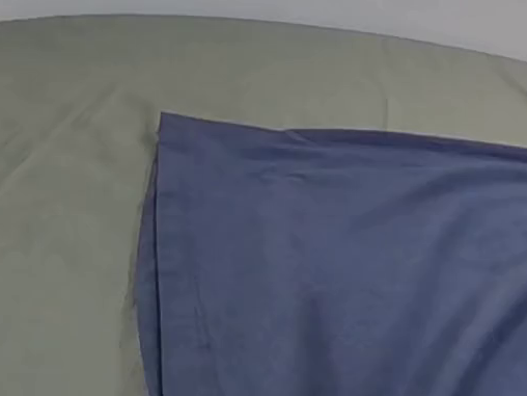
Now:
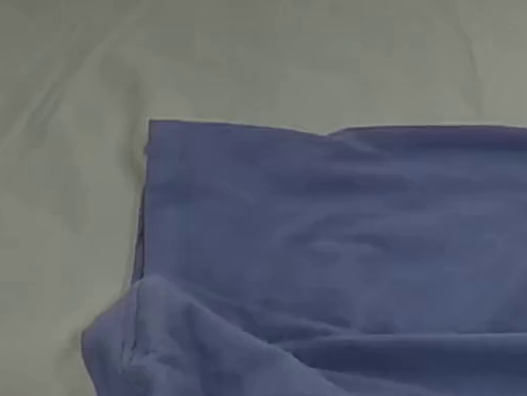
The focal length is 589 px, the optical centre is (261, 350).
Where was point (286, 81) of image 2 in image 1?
[250, 109]
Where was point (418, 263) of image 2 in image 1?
[323, 178]
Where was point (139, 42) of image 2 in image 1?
[149, 86]
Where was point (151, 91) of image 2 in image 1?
[158, 109]
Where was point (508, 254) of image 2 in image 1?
[384, 178]
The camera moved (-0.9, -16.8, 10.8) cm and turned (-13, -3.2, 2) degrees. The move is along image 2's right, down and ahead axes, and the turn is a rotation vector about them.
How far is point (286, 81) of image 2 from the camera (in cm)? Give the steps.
In image 1: (250, 109)
Lens distortion: too large to triangulate
Depth by eye ≈ 35.8 cm
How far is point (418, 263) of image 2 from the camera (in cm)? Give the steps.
In image 1: (323, 178)
Lens distortion: too large to triangulate
Depth by eye ≈ 24.4 cm
